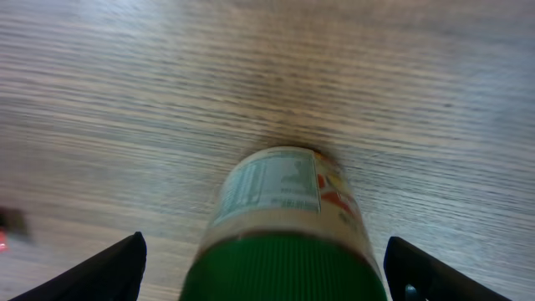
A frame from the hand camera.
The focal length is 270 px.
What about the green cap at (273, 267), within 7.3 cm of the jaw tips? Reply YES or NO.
YES

